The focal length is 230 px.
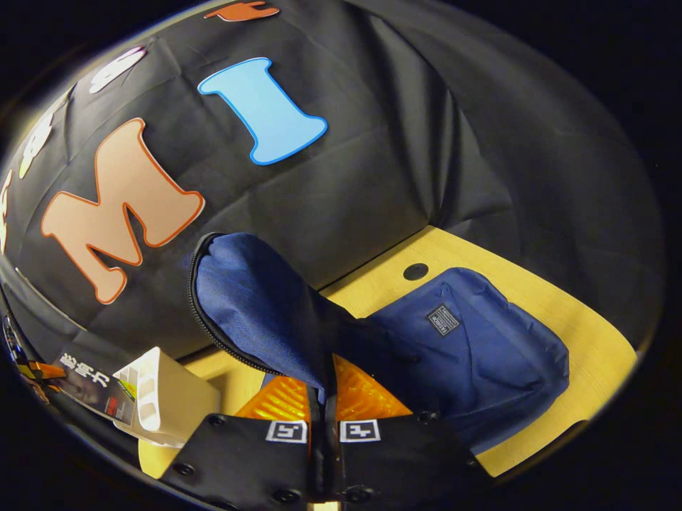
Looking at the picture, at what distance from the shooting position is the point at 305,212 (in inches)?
15.89

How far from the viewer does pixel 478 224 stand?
0.525 metres

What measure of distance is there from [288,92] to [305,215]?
27.5 cm

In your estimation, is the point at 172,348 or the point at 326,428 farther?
the point at 172,348

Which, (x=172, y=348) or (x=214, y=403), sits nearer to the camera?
(x=214, y=403)

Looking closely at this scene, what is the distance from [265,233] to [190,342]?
15.51 inches

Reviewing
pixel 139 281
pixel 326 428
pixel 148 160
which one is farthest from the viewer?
pixel 139 281

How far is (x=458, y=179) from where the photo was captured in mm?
475

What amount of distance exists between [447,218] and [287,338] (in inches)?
22.05

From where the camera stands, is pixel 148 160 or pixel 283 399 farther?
pixel 148 160

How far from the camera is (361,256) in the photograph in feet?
1.625

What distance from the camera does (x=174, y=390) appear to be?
24.9 cm

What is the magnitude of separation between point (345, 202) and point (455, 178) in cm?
29.5

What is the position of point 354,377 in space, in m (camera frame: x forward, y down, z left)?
(0.105, 0.074, -0.009)

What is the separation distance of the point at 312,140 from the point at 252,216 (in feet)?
0.618

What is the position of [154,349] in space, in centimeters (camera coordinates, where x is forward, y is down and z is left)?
(30.7, 22.0, 38.2)

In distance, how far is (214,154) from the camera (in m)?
0.303

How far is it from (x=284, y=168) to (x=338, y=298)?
309 millimetres

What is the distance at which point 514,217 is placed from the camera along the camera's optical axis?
0.453 metres

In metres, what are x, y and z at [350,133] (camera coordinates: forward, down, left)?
(0.370, -0.260, -0.022)

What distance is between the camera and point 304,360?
95 mm

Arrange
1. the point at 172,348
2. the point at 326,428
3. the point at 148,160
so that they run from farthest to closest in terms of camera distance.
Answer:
the point at 172,348, the point at 148,160, the point at 326,428

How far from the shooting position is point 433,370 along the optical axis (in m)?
0.221
